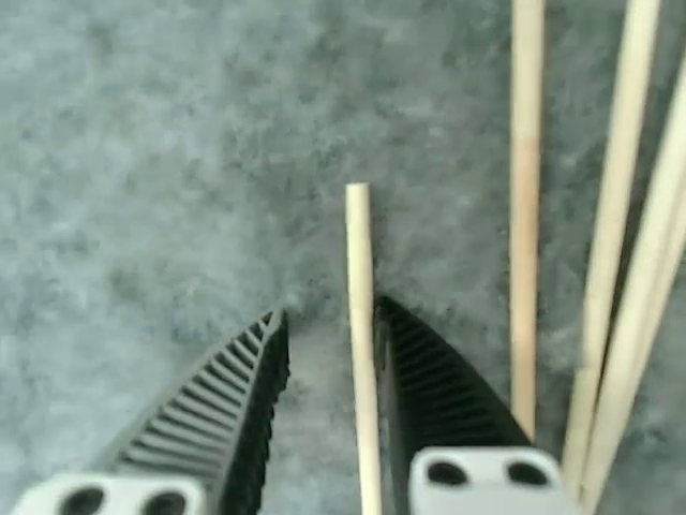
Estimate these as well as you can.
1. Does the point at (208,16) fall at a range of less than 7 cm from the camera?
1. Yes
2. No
2. No
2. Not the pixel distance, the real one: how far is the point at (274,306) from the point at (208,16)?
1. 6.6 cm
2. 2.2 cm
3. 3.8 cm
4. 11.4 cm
1. 6.6 cm
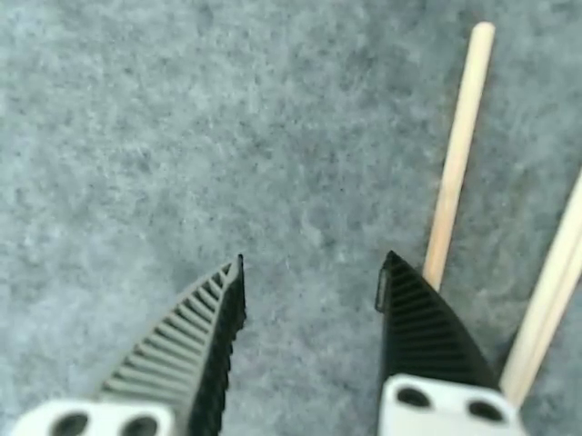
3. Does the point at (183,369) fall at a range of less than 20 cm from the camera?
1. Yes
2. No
1. Yes
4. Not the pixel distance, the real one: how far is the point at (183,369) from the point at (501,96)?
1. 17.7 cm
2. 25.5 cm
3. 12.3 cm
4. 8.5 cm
3. 12.3 cm
